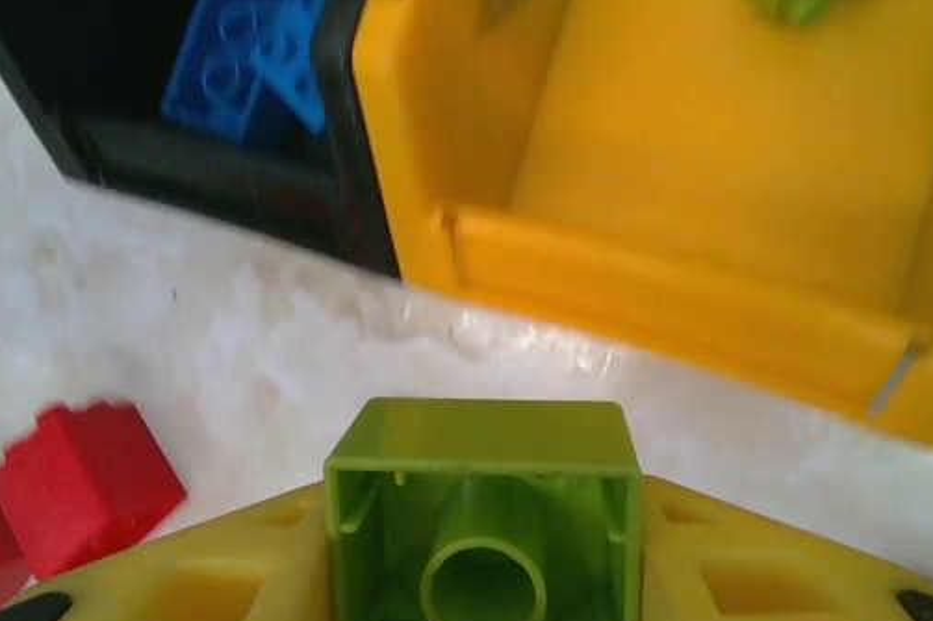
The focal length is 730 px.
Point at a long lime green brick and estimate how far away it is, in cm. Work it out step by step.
Pixel: (486, 516)
Opposite edges: (329, 538), (640, 538)
Size in pixels = 640 - 329 = 311 px
Physical size: about 3.2 cm
Distance from the camera = focal length * physical size / size in pixels = 730 * 3.2 / 311 = 7.5 cm
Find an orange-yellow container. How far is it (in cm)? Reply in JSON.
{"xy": [817, 214], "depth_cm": 17.5}
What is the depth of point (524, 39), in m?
0.18
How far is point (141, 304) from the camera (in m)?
0.24
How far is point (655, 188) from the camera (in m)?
0.19
